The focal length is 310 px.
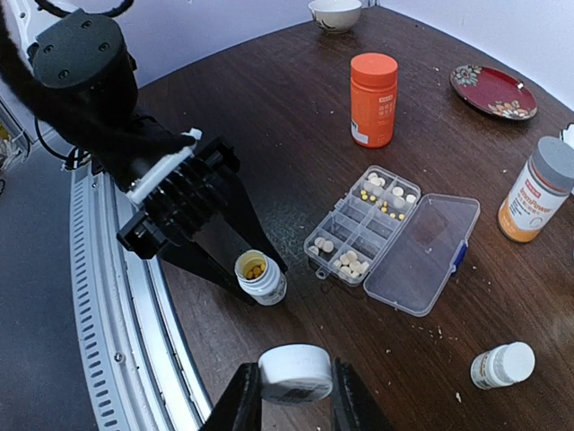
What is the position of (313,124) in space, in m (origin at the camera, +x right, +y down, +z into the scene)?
(0.031, -0.123, 0.408)

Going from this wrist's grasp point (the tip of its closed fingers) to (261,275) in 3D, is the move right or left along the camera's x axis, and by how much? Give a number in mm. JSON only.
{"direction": "left", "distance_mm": 20}

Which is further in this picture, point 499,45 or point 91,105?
point 499,45

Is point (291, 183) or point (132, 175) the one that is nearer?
point (132, 175)

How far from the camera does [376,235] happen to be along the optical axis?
0.28 metres

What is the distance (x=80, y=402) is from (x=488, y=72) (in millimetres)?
755

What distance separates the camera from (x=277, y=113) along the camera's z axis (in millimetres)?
434

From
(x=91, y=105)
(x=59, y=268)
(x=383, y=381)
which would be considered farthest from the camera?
(x=59, y=268)

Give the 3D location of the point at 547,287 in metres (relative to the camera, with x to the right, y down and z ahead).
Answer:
(0.263, 0.076, 0.228)

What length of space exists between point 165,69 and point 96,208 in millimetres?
428

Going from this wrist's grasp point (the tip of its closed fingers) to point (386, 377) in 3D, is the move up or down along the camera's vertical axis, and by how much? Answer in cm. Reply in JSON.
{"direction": "down", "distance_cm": 8.1}

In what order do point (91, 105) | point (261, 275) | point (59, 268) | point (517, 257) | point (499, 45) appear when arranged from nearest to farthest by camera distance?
point (91, 105)
point (261, 275)
point (517, 257)
point (59, 268)
point (499, 45)

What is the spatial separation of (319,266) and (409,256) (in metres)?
0.09

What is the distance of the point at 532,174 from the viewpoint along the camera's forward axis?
8.21 inches

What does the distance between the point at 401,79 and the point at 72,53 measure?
46.9 cm

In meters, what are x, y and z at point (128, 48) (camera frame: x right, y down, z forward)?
(-0.369, -0.375, 0.553)

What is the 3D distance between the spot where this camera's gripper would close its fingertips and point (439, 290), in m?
0.17

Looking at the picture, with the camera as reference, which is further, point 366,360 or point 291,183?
point 291,183

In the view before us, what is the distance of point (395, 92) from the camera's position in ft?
1.01

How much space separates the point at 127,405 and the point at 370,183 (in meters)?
0.34

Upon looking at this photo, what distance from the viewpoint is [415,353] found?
22.6 cm

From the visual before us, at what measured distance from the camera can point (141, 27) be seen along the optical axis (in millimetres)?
533

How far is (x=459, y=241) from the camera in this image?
242 mm

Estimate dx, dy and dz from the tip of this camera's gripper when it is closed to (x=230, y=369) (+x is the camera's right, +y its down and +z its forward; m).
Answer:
(-0.055, 0.082, 0.148)

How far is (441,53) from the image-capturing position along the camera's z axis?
501 mm

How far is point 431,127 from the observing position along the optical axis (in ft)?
1.24

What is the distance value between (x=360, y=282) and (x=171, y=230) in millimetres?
198
